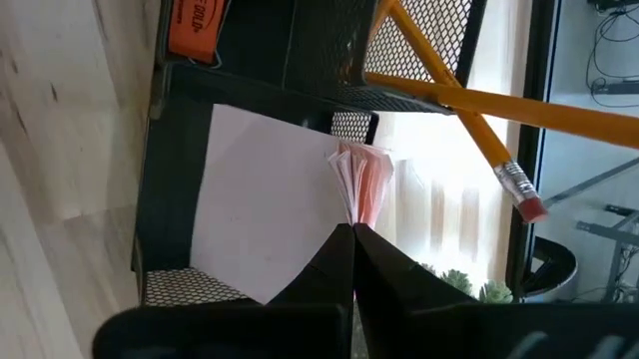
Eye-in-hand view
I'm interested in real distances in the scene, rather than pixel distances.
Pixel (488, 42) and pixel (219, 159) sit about 0.257 m from each other.
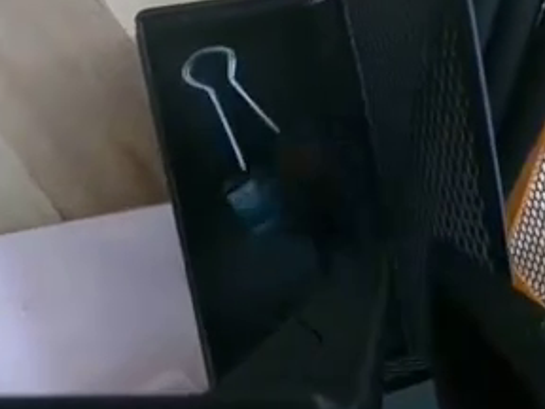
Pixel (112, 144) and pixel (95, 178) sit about 0.010 m from each other.
